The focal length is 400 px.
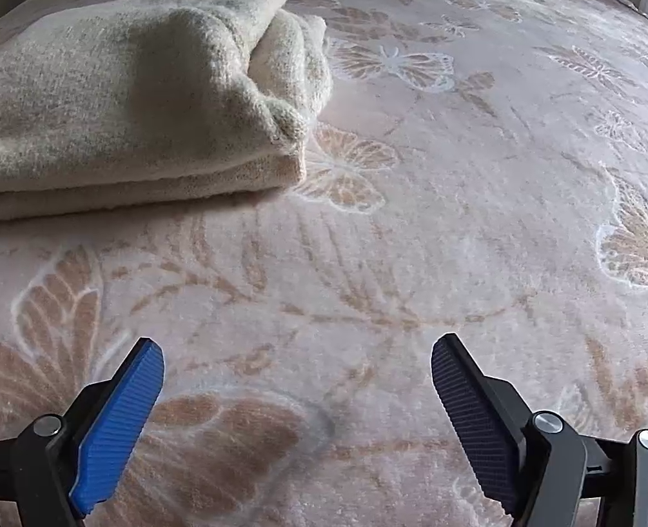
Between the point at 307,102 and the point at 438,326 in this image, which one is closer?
the point at 438,326

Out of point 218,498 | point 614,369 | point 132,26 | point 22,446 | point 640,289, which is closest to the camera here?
point 22,446

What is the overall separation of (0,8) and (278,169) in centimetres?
173.7

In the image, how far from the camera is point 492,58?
30.7 cm

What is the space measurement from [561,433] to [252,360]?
0.099 m

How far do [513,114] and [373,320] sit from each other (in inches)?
7.70

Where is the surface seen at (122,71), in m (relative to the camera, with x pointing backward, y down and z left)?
(-0.168, -0.097, 0.102)

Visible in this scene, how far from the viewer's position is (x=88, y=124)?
5.98 inches

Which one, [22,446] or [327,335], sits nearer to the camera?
[22,446]

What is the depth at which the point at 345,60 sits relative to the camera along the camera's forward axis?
0.273 metres

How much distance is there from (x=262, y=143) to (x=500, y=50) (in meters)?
0.310

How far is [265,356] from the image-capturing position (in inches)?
5.32

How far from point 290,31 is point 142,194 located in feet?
0.408

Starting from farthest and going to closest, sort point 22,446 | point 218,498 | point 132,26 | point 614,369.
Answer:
1. point 132,26
2. point 614,369
3. point 218,498
4. point 22,446

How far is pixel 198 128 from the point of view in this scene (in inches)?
5.77

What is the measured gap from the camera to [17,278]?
14.6cm

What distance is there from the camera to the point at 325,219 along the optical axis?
17.4 cm

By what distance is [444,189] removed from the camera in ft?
0.627

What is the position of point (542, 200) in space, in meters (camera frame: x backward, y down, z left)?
(-0.189, -0.032, -0.117)

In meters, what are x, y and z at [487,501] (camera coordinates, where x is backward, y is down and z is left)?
(-0.107, 0.078, -0.054)

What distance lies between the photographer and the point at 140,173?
0.149 metres

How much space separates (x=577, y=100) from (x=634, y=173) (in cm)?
9.8
